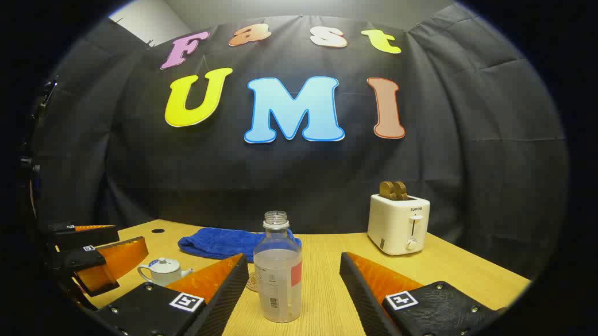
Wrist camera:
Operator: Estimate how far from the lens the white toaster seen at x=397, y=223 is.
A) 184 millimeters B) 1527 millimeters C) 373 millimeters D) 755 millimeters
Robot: C
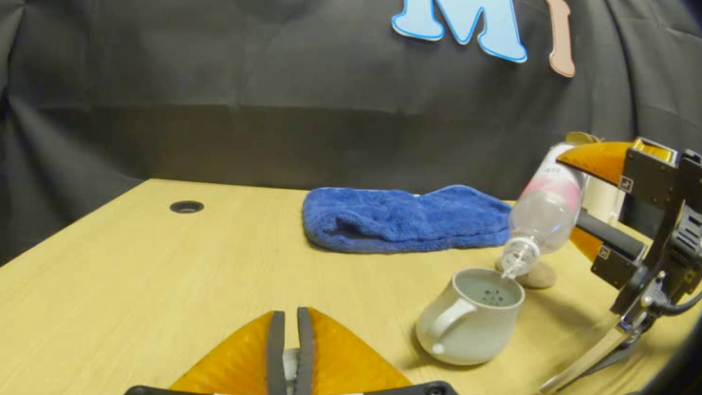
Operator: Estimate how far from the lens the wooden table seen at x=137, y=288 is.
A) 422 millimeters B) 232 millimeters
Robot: B
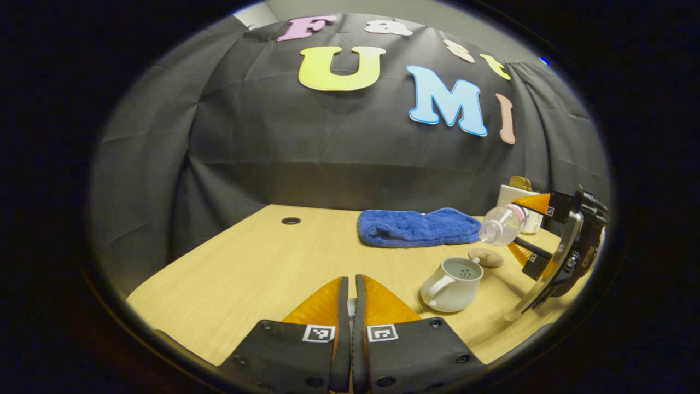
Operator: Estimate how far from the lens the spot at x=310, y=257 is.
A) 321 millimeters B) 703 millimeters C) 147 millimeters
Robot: A
